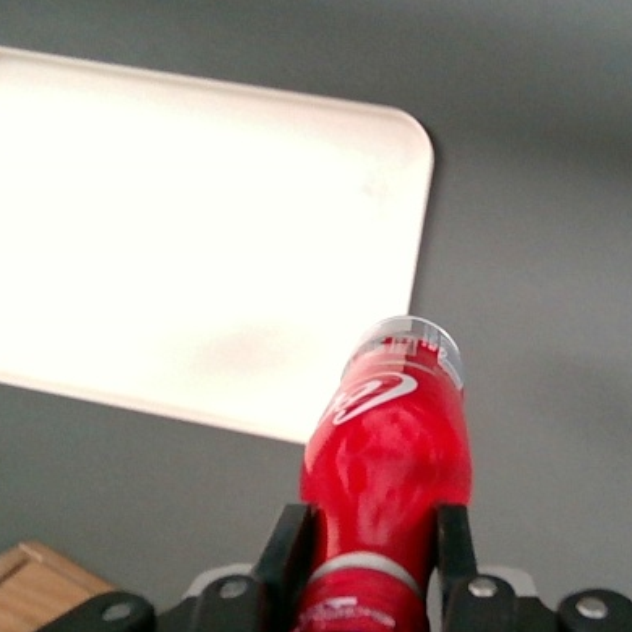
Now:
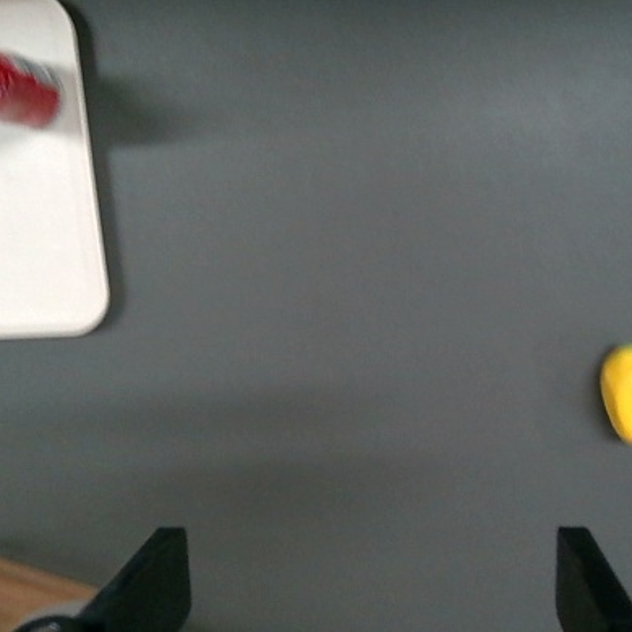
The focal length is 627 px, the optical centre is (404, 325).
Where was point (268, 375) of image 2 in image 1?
[526, 532]
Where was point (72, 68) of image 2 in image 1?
[423, 196]
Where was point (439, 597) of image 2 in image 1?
out of view
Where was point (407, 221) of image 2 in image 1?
out of view
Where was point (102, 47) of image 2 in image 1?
[459, 183]
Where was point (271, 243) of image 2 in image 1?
[570, 410]
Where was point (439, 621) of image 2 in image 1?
out of view
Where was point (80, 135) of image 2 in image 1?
[411, 262]
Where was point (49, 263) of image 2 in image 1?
[340, 376]
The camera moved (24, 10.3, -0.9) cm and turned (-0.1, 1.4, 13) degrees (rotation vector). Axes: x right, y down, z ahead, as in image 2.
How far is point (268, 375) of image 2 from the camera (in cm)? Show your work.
Same point in image 1: (526, 532)
Lens distortion: small
Corrected for the turn = (526, 532) rotated by (0.1, -1.4, -13) degrees = (553, 499)
Parallax in x = 553 - 268 = 285 px
Pixels from centre = 553 - 404 = 149 px
Depth = (focal length * move right - pixels from centre * move ahead) / parallax = (627 * 24 - 149 * (-0.9)) / 285 = (15048 - (-134.1)) / 285 = 15182.1 / 285 = 53.3 cm
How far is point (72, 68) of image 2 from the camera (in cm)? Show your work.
Same point in image 1: (423, 196)
Lens distortion: small
Corrected for the turn = (423, 196) rotated by (0.1, -1.4, -13) degrees = (378, 196)
Parallax in x = 378 - 72 = 306 px
Pixels from centre = 378 - 404 = -26 px
Depth = (focal length * move right - pixels from centre * move ahead) / parallax = (627 * 24 - (-26) * (-0.9)) / 306 = (15048 - 23.4) / 306 = 15024.6 / 306 = 49.1 cm
